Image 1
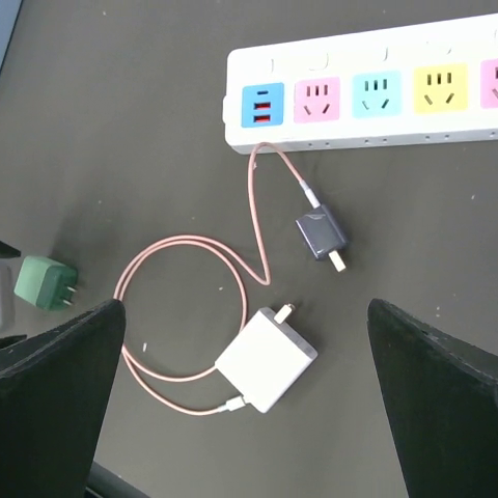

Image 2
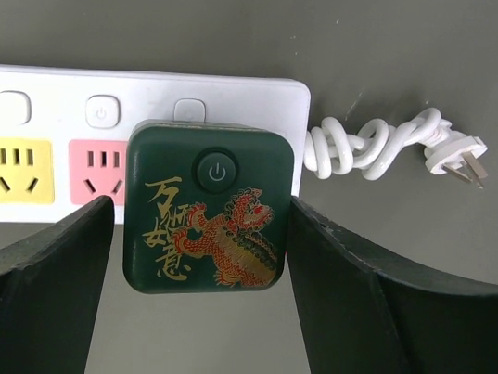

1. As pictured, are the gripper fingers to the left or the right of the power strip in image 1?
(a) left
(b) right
(a) left
